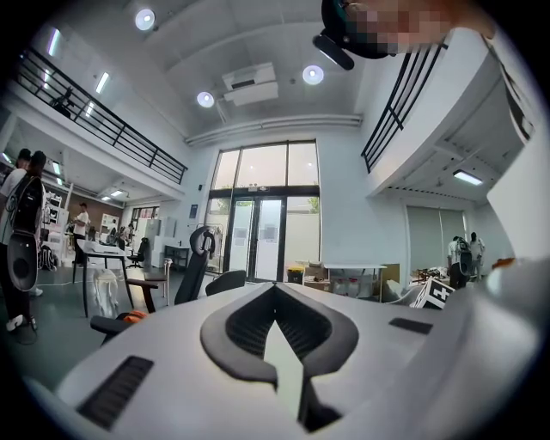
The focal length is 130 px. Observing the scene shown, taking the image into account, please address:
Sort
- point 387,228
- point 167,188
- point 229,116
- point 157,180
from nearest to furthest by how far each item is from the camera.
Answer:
point 387,228 < point 157,180 < point 167,188 < point 229,116

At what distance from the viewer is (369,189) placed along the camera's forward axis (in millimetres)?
2649

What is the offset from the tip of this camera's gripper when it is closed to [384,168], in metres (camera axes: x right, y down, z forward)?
(2.160, -1.058, 1.887)

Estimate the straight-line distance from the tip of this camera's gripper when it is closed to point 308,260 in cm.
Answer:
332.2

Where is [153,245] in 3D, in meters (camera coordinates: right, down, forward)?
(-4.076, 0.860, 3.435)

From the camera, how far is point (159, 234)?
3552 millimetres

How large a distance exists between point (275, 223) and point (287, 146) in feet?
8.530

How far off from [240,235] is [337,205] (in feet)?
8.967

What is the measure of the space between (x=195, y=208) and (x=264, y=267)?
9.349 ft

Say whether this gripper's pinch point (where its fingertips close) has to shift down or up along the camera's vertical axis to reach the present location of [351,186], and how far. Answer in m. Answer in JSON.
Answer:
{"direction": "up", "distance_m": 0.939}

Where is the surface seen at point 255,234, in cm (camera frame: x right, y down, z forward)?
(-50.5, 39.5, 357.4)

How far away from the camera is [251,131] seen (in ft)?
12.437

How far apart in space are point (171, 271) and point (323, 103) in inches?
284.45

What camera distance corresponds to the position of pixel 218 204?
4.021 meters

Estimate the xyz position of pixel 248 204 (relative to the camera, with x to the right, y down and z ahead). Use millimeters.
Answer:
(-741, -447, 3789)

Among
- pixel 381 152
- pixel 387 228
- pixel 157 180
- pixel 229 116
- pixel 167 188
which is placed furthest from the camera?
pixel 229 116

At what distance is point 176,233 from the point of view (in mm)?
3816

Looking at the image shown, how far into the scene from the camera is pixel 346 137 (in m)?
3.314

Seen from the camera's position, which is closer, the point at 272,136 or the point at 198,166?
the point at 272,136

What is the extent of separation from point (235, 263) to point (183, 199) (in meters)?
2.901

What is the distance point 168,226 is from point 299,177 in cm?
450.2

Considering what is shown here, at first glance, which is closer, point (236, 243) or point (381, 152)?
point (381, 152)

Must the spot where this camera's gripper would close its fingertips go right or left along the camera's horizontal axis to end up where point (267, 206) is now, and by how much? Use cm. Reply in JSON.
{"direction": "left", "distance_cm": 18.3}

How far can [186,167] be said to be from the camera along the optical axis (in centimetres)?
421.2

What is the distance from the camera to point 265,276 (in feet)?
10.843

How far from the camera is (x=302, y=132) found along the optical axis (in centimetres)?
359.6

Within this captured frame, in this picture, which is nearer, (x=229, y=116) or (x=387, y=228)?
(x=387, y=228)
